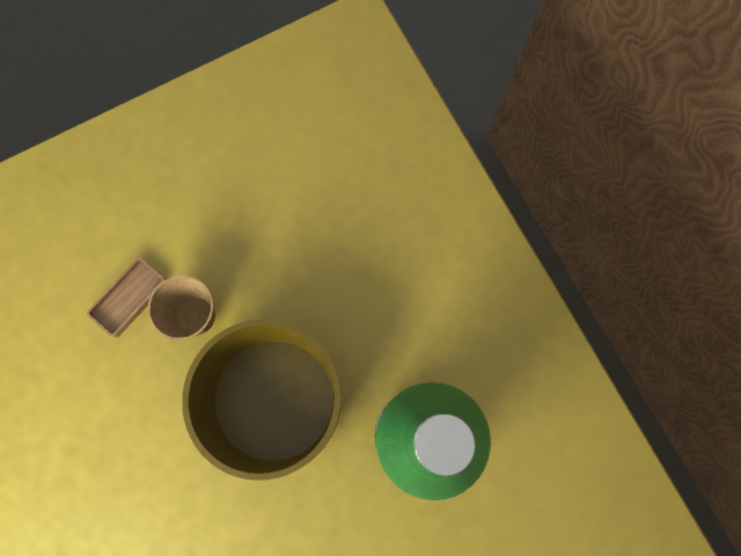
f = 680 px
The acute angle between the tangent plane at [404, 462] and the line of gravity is 26°.
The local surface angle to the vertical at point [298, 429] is 90°.
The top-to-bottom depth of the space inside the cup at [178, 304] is 1.8 in.
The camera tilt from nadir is 12°.
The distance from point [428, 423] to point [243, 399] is 9.9 in.
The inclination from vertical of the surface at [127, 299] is 90°.
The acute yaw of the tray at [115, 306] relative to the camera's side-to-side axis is 50°.
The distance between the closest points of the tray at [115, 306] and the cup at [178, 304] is 0.8 in.
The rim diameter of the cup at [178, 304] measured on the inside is 1.9 in.
